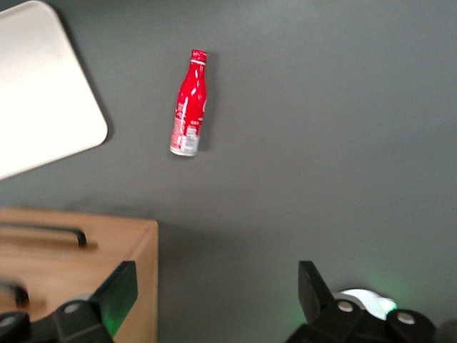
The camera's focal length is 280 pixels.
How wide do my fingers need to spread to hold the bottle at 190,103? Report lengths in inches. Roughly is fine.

The span of the bottle at 190,103 from edge to edge is 2 in.

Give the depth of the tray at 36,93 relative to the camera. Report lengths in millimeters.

From where the picture was taken, the tray at 36,93 is about 514 mm away.

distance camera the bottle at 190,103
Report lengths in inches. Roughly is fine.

The bottle at 190,103 sits 19 in from the camera.

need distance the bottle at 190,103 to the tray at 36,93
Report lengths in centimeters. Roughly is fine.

From the bottle at 190,103 to the tray at 36,93 it is 30 cm.

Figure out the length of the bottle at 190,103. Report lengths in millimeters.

The span of the bottle at 190,103 along its longest direction is 187 mm.

